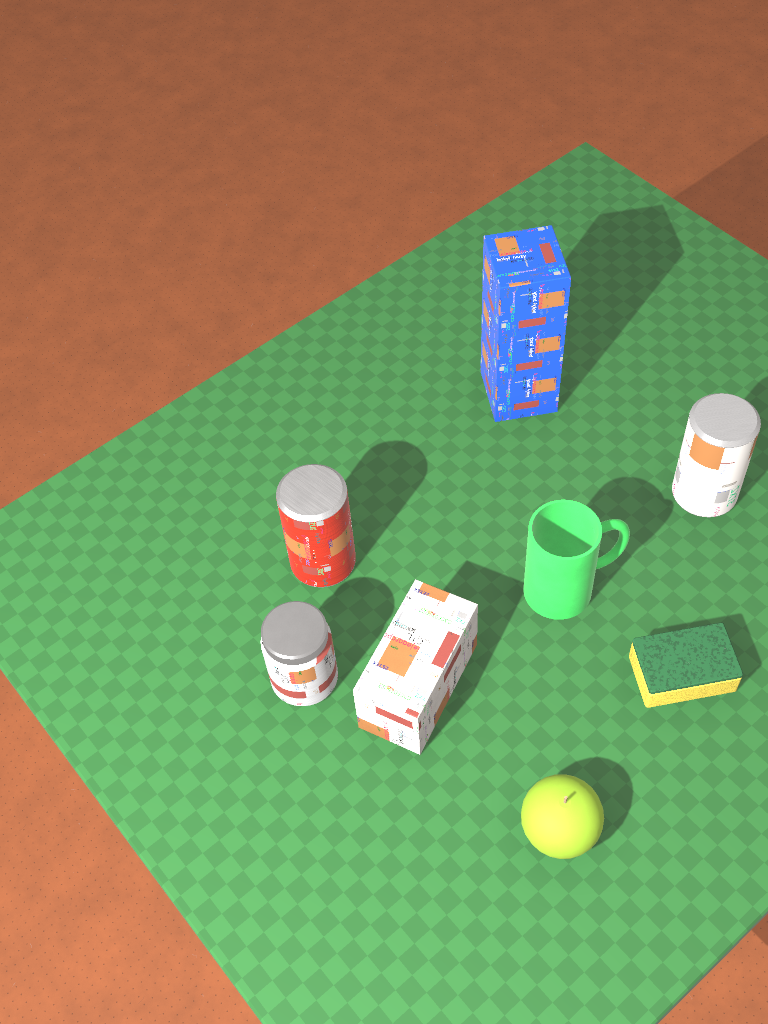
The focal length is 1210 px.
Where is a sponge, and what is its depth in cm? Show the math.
Location: (685, 664)
Edge pixels: (635, 673), (735, 655)
Span in the image = √((735 − 635)² + (673 − 655)²) = 102 px
True span ≈ 9.1 cm
Distance = focal length × true span ÷ span in the image = 1210 × 9.1 ÷ 102 = 108.0 cm
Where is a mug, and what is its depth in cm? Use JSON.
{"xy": [566, 576], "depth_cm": 109.8}
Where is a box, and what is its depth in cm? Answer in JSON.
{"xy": [523, 321], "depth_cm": 118.4}
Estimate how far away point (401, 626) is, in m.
1.078
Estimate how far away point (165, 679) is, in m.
1.146
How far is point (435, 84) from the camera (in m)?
3.178
